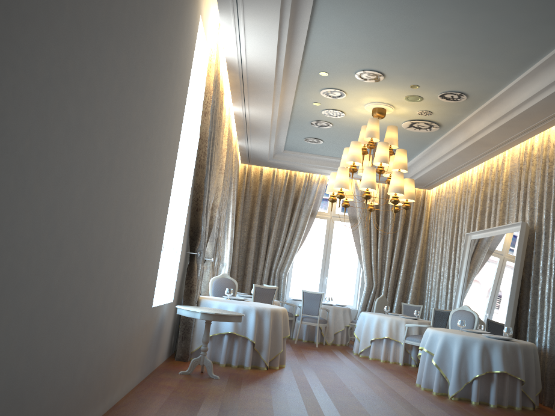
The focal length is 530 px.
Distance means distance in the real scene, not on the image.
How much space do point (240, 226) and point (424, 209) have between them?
188 inches

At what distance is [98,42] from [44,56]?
2.24ft

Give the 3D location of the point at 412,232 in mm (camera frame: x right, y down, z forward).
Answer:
(3451, 639, 13617)

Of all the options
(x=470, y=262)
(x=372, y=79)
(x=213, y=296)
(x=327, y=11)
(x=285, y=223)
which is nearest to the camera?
(x=327, y=11)

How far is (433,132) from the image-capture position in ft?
32.5

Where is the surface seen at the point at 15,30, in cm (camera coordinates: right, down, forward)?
(-101, -68, 206)

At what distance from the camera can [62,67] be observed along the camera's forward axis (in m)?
2.54

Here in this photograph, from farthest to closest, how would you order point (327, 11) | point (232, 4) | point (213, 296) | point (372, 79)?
point (213, 296), point (372, 79), point (327, 11), point (232, 4)

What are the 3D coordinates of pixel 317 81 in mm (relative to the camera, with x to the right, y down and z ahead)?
(622, -1953, 8217)

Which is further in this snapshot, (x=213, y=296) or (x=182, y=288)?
(x=213, y=296)

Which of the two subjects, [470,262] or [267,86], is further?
[470,262]

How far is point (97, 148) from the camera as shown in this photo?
3.20 metres

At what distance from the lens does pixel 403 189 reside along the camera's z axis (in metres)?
8.18

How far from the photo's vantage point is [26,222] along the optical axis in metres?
2.39

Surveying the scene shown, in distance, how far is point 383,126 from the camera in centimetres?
996

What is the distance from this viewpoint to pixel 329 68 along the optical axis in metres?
7.67

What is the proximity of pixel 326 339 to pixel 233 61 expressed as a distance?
6.73m

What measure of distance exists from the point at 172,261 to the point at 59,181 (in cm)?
442

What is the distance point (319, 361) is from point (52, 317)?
21.4 ft

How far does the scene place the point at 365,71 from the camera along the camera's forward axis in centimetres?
756

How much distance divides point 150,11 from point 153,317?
3.22 meters

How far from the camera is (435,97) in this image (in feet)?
26.9

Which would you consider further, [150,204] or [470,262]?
[470,262]
